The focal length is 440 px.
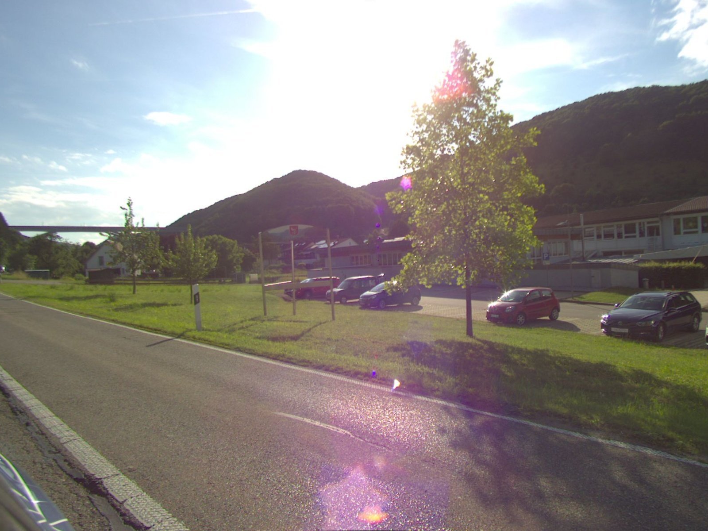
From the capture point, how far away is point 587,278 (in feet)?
106

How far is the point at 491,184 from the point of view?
12.7m

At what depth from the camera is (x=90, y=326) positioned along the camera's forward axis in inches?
472

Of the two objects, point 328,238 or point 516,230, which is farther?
point 328,238

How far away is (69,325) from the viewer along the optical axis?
12.4 meters

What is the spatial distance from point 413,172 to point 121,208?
2888cm

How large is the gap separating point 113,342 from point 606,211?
57.0 metres

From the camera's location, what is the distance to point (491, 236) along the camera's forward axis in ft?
37.8

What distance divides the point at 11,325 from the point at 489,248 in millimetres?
12915

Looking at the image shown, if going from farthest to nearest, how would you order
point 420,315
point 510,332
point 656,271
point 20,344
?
point 656,271 > point 420,315 > point 510,332 > point 20,344

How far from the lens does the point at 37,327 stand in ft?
38.8

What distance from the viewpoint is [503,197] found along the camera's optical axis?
11.1 m

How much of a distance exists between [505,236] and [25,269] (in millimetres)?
88407

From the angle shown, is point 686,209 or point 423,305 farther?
point 686,209

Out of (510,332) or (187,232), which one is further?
(187,232)

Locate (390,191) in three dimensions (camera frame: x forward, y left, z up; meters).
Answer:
(12.40, -1.05, 2.02)

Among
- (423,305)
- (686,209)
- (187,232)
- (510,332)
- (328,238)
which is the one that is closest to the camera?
(510,332)

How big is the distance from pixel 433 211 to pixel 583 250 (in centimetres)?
3746

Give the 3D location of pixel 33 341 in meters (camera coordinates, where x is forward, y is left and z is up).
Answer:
(9.40, 6.58, -1.53)

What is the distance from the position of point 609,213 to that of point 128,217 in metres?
50.5

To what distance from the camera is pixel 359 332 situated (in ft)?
40.0

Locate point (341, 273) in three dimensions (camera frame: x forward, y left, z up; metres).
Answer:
(55.94, 1.45, -1.01)

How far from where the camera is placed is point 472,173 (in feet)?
43.8
